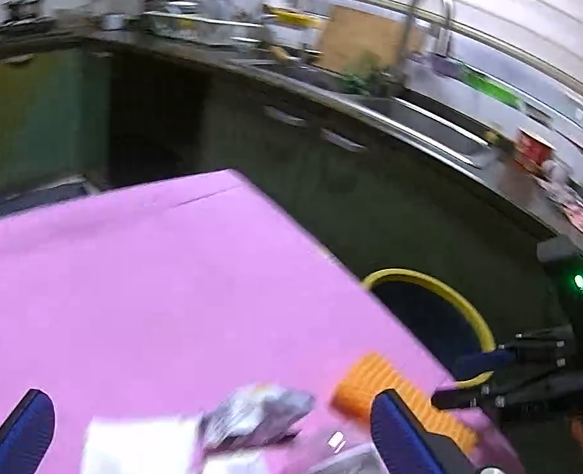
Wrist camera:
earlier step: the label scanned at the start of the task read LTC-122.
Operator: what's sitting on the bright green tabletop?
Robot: the tabletop is pink, not green
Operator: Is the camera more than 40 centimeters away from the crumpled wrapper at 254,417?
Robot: no
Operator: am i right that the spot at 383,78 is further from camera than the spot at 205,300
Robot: yes
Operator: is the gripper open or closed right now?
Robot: it looks open, with its dark tips apart at the bottom of the view.
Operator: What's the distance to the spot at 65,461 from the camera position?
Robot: 21.5 centimeters
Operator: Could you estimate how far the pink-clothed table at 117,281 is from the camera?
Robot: 37.7 centimeters
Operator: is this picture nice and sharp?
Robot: no, it's pretty blurry, especially the stuff in the background.
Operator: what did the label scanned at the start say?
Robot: the label read LTC-122.
